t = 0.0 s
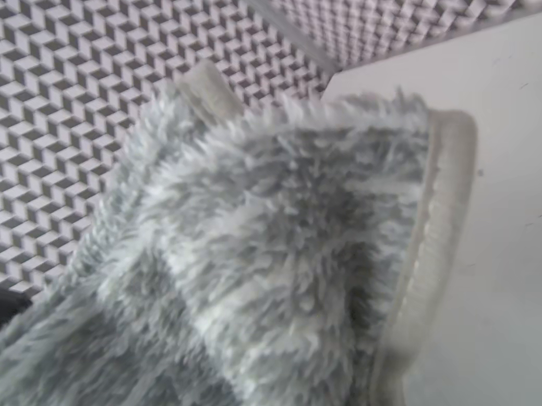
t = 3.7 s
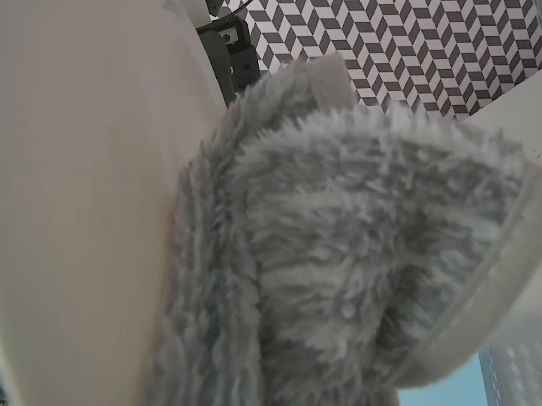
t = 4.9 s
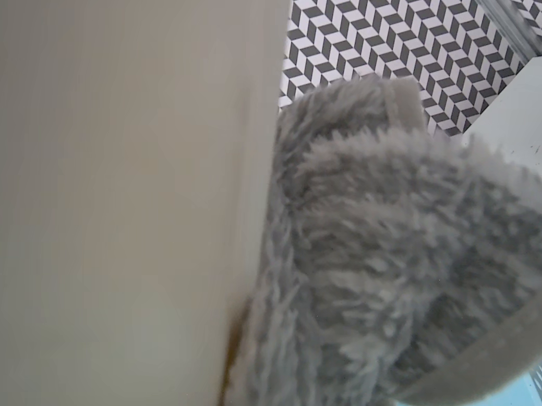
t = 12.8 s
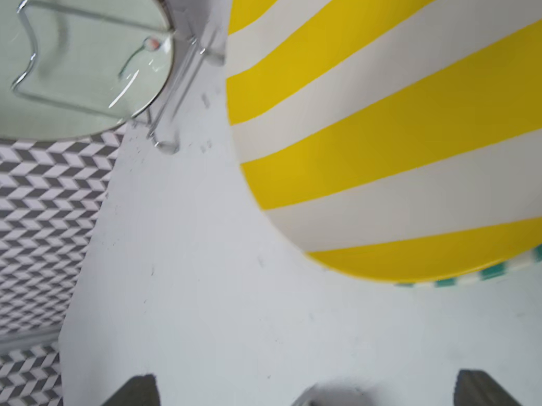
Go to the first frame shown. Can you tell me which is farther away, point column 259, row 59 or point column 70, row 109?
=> point column 259, row 59
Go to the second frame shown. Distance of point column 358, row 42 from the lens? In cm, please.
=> 63.4
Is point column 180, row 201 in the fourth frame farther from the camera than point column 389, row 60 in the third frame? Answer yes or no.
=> No.
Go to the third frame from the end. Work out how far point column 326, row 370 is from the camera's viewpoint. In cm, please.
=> 6.8
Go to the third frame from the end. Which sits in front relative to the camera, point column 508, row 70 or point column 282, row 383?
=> point column 282, row 383
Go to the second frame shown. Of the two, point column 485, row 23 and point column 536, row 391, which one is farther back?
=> point column 485, row 23
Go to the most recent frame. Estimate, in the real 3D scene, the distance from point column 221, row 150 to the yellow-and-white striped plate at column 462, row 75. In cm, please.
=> 17.3
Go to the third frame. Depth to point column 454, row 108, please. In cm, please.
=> 66.5
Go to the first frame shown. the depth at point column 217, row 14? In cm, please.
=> 69.8
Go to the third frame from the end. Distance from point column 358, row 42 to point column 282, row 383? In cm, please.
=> 66.4
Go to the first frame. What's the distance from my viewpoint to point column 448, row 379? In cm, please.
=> 27.8
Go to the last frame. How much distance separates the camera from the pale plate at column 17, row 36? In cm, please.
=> 22.2
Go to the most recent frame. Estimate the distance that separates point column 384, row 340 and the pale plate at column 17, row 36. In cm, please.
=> 27.8
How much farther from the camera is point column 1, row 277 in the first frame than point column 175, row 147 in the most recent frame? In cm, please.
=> 33.6
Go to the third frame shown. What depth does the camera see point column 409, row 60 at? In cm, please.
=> 63.3
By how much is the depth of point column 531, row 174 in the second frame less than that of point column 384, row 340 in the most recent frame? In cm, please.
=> 10.3
